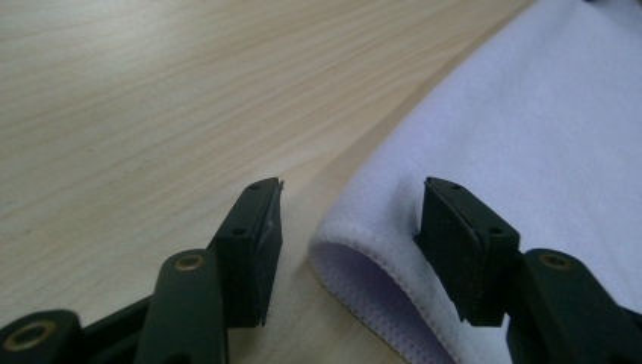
**Question:** What's the camera depth reading for the spot at (26, 112), in meters? Digits only.
**Answer:** 0.112

**Question:** Check if the spot at (317, 135) is closer to camera than the spot at (97, 342). Return a boolean.
**Answer:** false

**Question:** what's the real distance the spot at (488, 76) to the spot at (317, 135)
Report lengths in meters. Digits only.
**Answer:** 0.111

